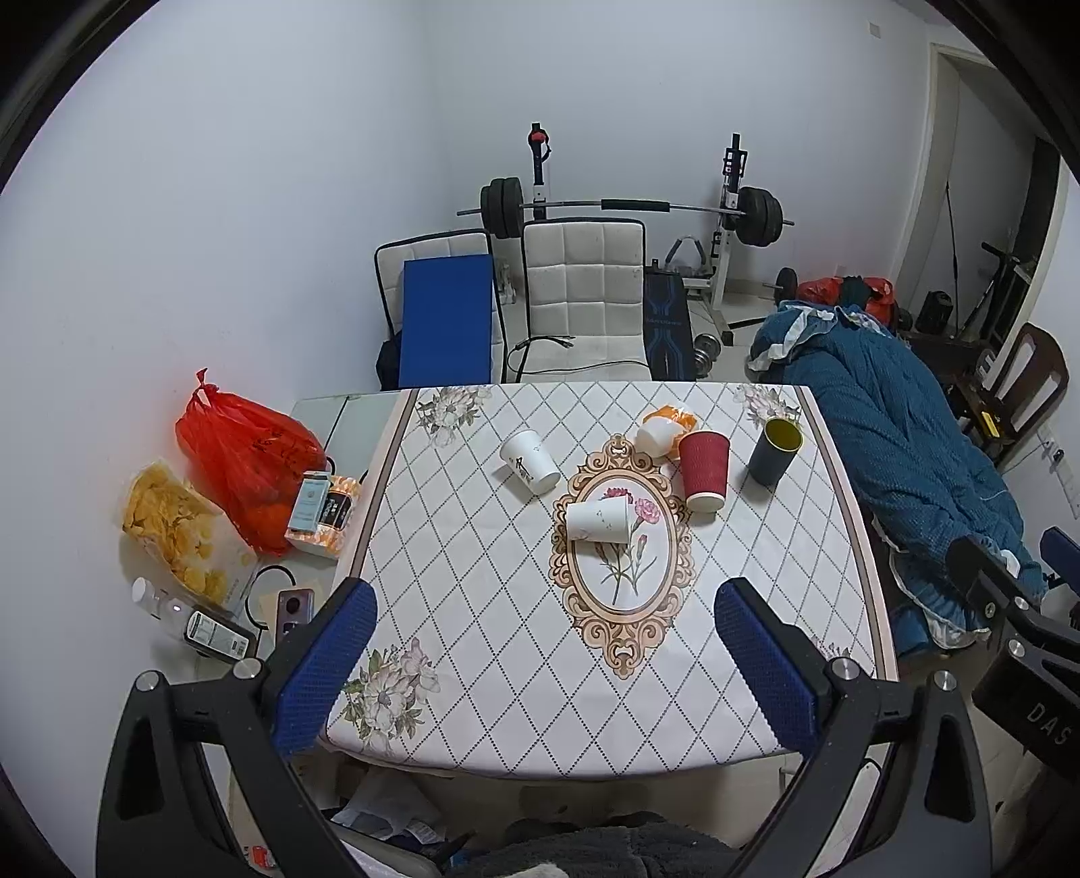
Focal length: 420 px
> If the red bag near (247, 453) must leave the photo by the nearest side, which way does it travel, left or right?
Left
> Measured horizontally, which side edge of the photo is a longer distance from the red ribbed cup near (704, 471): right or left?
Left
